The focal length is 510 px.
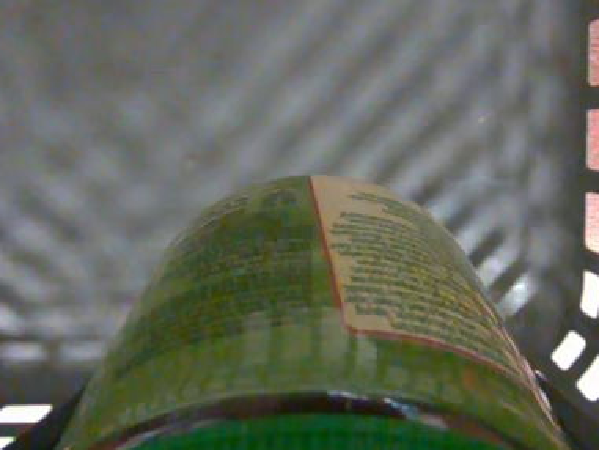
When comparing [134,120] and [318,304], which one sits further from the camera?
[134,120]

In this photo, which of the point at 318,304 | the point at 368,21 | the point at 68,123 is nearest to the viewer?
the point at 318,304

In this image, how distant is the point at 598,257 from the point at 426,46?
0.120 m

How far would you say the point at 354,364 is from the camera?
0.190 feet

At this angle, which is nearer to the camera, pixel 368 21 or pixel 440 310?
pixel 440 310

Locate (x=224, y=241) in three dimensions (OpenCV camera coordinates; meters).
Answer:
(-0.013, 0.003, 0.087)

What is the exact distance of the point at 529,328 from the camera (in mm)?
242

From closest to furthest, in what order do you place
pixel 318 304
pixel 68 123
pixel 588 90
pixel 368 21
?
pixel 318 304, pixel 588 90, pixel 368 21, pixel 68 123

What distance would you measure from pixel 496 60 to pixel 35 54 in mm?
218

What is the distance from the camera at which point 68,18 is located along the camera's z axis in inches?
9.50

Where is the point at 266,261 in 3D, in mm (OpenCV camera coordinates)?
(-5, 5, 77)

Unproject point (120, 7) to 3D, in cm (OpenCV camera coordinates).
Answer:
(-8.4, -10.2, 23.9)

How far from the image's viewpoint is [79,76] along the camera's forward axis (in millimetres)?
247

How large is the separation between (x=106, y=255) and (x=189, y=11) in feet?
0.417

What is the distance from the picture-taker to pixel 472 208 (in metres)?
0.242

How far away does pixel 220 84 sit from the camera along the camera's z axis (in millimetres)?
242

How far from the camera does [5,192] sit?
26.2 centimetres

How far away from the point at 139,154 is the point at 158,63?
0.147ft

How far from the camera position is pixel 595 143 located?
206 millimetres

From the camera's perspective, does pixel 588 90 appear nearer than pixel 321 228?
No

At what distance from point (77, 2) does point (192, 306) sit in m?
0.220

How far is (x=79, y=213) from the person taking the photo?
26.1cm

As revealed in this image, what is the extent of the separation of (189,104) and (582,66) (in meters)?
0.178
